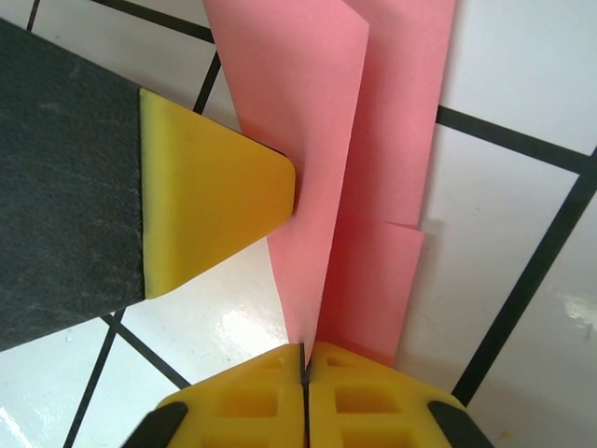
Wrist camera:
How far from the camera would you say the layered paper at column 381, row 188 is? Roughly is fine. The layered paper at column 381, row 188 appears at a camera distance of 3 inches.
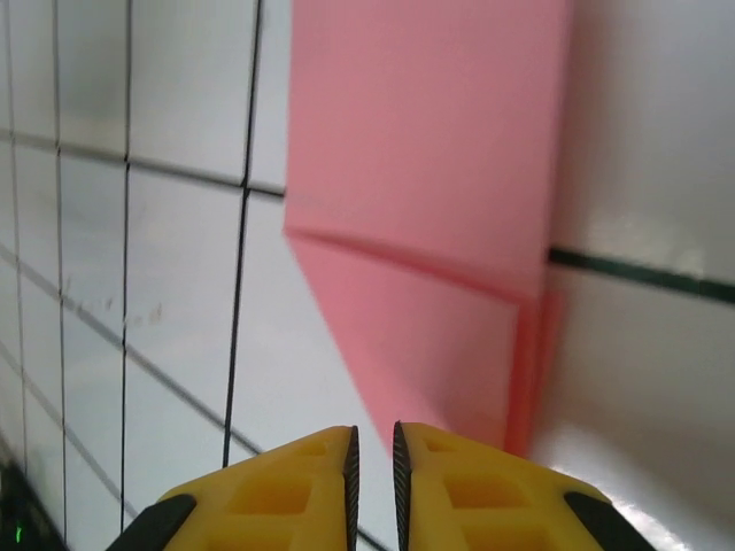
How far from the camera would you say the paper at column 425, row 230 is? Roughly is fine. The paper at column 425, row 230 appears at a camera distance of 5 inches.
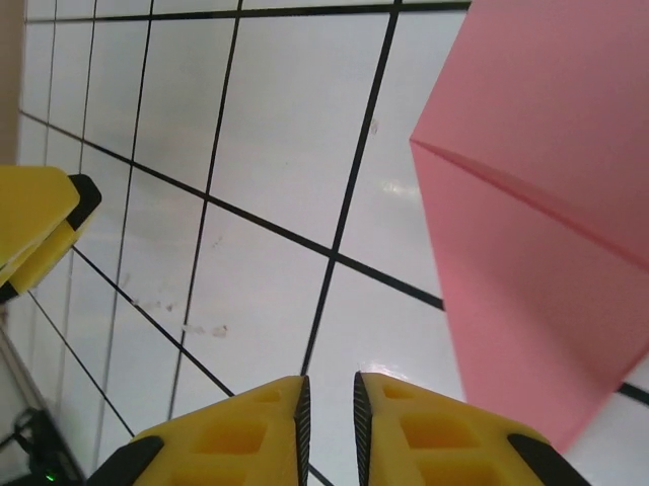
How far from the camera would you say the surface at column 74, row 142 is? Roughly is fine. The surface at column 74, row 142 appears at a camera distance of 14 inches.
